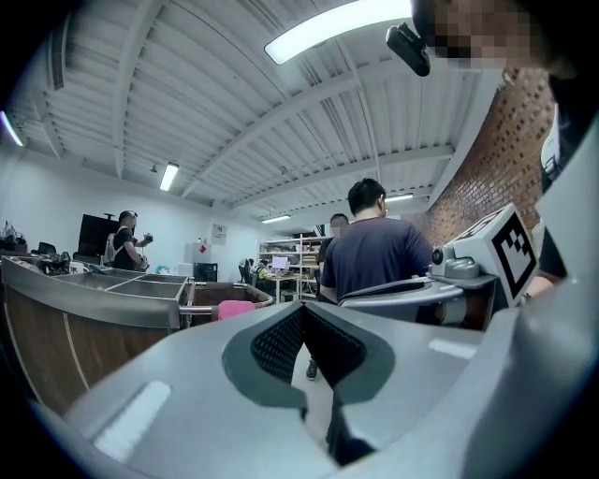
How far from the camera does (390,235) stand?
0.47 metres

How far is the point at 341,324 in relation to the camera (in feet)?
0.23

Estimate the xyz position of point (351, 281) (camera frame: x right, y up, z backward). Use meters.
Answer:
(0.187, -0.205, -0.515)

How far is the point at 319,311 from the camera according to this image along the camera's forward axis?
0.09 metres

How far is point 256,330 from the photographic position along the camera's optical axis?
0.205 feet

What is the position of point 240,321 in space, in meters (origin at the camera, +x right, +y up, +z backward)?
(-0.037, -0.055, -0.070)

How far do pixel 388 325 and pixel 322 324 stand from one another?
40 mm

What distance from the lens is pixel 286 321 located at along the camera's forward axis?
0.08 metres

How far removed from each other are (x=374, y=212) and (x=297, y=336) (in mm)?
638

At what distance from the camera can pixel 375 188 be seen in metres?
0.61

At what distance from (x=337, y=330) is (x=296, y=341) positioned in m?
0.04

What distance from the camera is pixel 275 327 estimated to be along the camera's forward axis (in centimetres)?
7.0

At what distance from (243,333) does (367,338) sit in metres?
0.06

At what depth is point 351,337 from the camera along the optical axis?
2.36 inches

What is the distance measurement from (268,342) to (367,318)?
0.193ft

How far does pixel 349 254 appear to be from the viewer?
542 millimetres

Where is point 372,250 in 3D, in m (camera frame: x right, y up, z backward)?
(0.256, -0.080, -0.487)
